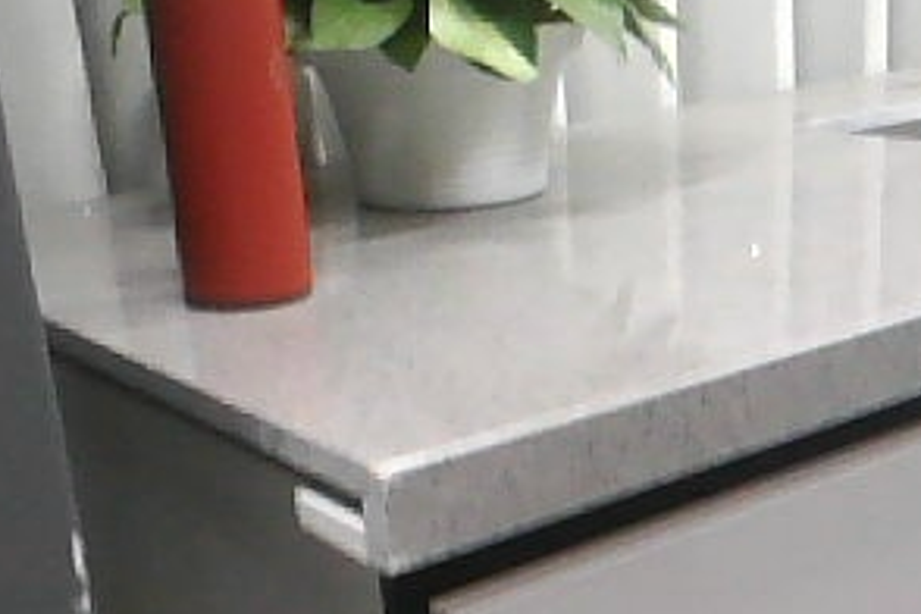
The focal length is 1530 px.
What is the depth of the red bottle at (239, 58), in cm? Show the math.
Physical size ≈ 6.7 cm
Edges: (154, 70), (287, 52)
Apparent size = √((287 - 154)² + (70 - 52)²) = 134 px
Distance = focal length × physical size / apparent size = 1530 × 6.7 / 134 = 76.5 cm
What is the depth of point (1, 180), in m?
0.455
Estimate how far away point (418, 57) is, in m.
0.983
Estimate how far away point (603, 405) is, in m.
0.641
